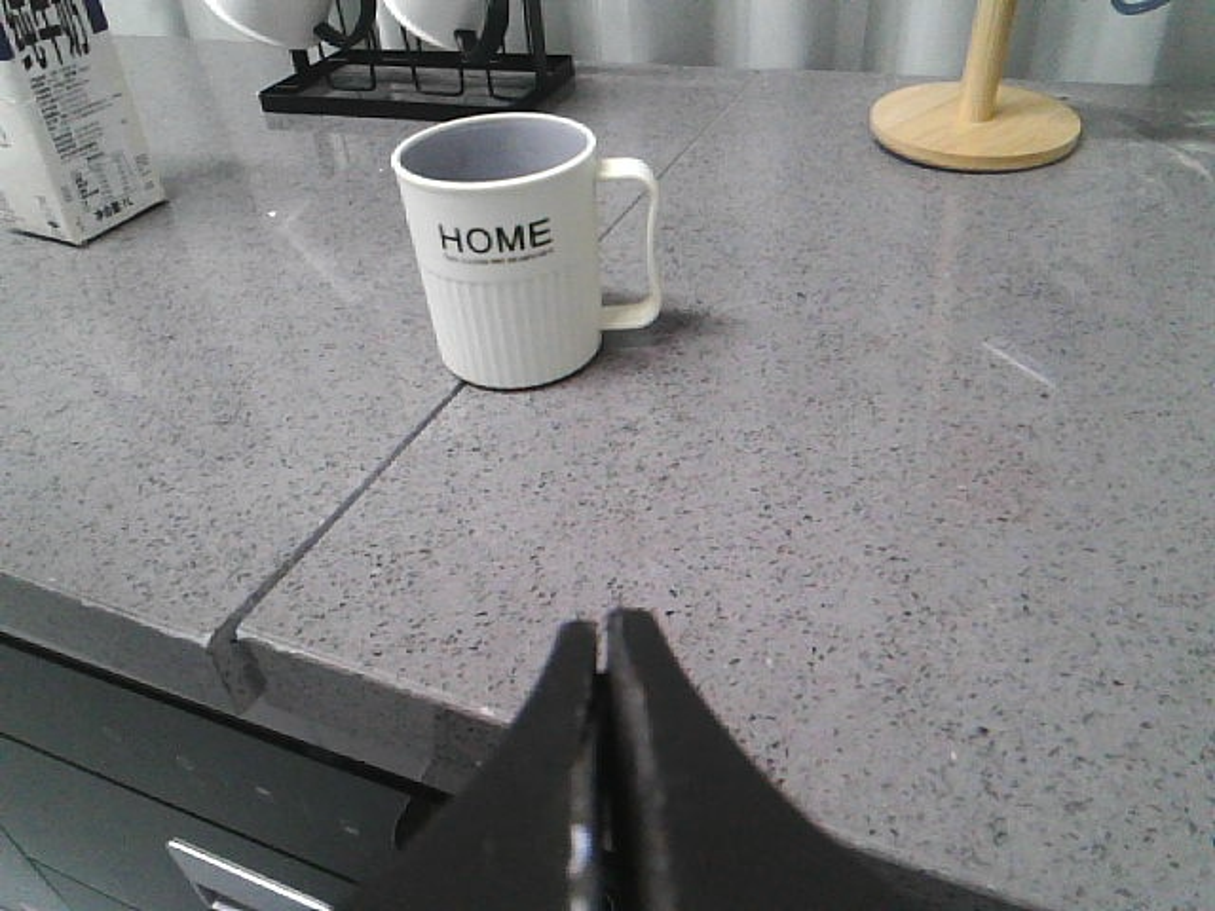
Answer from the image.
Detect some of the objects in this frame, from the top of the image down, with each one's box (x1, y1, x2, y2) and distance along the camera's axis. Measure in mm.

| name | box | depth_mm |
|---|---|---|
| white carton | [0, 0, 165, 245] | 547 |
| wooden mug stand | [869, 0, 1082, 173] | 592 |
| black dish rack | [258, 0, 573, 121] | 767 |
| white mug | [391, 112, 661, 389] | 358 |

